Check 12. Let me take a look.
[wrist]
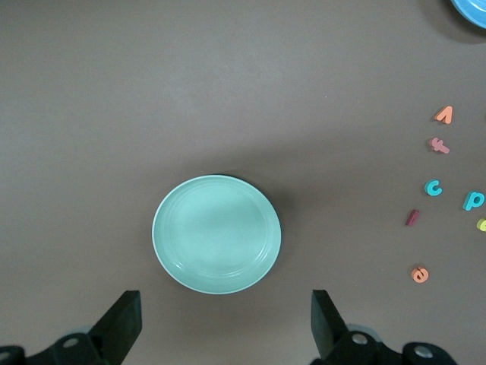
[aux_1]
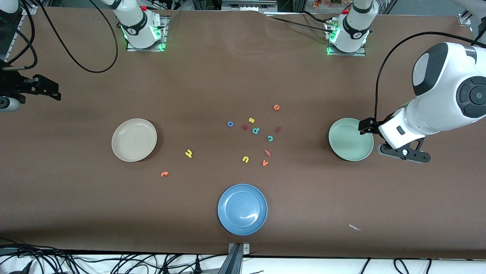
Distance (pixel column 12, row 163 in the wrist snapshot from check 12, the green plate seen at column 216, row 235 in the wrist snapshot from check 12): 0.33 metres
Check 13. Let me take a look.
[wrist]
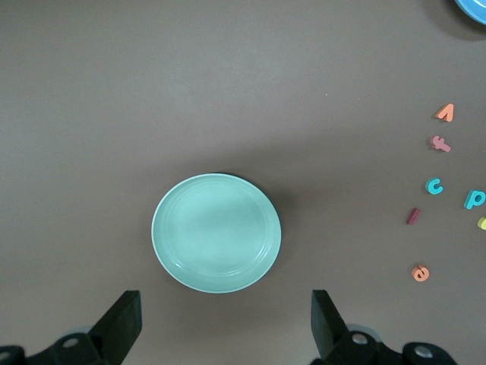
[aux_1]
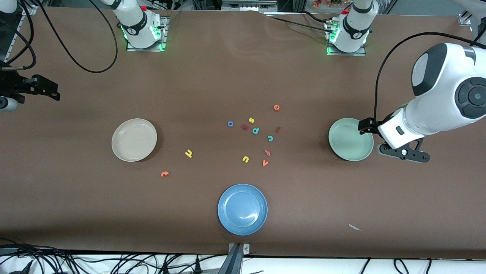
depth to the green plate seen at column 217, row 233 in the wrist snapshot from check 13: 0.47 metres
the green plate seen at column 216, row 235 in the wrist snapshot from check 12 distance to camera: 0.47 metres
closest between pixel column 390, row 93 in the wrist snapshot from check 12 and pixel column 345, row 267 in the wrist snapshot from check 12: pixel column 390, row 93 in the wrist snapshot from check 12
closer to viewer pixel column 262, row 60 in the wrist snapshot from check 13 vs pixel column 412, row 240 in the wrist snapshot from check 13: pixel column 262, row 60 in the wrist snapshot from check 13
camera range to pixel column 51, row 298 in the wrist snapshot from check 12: 0.50 metres
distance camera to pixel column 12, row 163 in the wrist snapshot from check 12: 0.44 metres
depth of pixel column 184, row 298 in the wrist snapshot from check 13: 0.50 metres
